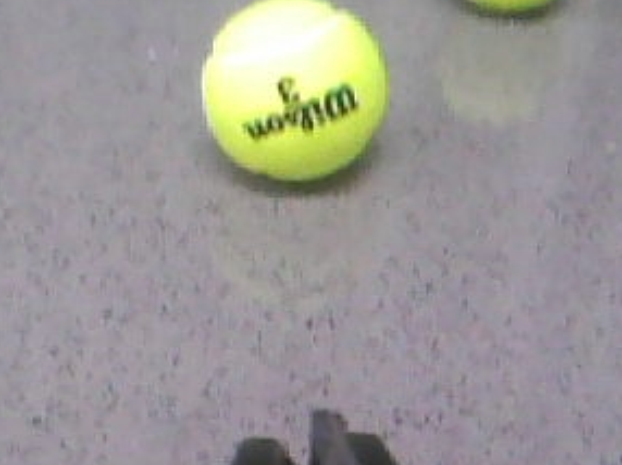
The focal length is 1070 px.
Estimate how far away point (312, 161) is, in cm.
37.2
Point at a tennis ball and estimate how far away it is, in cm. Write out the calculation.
Position in the image: (294, 79)
Edge pixels: (203, 88), (386, 88)
Size in pixels = 386 - 203 = 183 px
Actual size ≈ 6.3 cm
Distance = focal length * actual size / size in pixels = 1070 * 6.3 / 183 = 36.8 cm
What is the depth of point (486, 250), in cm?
36.4
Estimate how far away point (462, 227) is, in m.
0.375
